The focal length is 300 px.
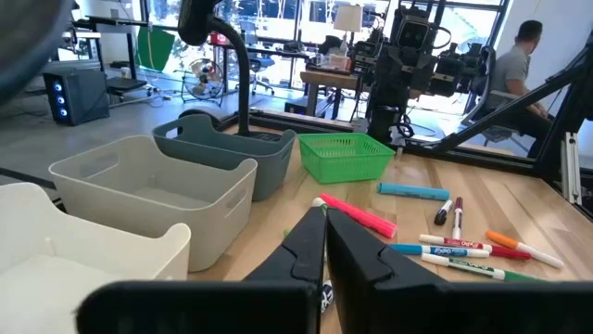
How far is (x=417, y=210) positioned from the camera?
47.4 centimetres

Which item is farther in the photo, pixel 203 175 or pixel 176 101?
pixel 176 101

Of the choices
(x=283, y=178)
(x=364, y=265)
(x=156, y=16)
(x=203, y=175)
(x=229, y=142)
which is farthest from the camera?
(x=156, y=16)

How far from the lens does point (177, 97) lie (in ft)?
13.645

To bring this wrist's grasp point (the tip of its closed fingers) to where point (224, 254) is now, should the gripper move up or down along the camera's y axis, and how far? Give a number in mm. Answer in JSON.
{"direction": "down", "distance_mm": 77}

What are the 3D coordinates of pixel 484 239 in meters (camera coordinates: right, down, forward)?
(0.259, 0.097, 0.416)

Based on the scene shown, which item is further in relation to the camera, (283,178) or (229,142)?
(229,142)

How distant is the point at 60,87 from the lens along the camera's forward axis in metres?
2.795

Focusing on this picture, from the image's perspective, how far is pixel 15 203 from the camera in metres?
0.282

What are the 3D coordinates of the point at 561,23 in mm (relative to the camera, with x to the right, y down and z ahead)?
(2713, -1511, 3073)

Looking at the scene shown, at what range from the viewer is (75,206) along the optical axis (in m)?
0.312

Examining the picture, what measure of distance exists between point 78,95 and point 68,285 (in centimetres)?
339.5

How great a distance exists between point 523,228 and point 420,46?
34.1cm

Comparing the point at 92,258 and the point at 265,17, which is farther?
the point at 265,17

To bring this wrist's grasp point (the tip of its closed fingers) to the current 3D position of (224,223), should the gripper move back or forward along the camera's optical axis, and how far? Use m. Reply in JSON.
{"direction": "forward", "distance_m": 0.206}

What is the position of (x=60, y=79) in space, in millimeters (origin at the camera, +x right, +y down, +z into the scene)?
(-2216, -844, 2765)

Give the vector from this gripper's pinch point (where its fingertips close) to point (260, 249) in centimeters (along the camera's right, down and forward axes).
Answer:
(-5.5, 7.4, 24.6)

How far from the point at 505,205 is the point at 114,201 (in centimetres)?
58.5

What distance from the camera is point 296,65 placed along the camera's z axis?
4.280m

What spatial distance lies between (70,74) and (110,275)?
3.363 meters

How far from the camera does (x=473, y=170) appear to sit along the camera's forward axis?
0.656m

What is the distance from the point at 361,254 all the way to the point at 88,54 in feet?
14.367

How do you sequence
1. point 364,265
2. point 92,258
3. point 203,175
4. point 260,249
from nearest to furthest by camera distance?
point 364,265 < point 92,258 < point 260,249 < point 203,175

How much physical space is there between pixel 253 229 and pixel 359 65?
362 millimetres

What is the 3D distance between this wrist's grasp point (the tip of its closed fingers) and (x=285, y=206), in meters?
0.342

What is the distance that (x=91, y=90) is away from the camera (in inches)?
119.94

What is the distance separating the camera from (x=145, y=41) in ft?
12.138
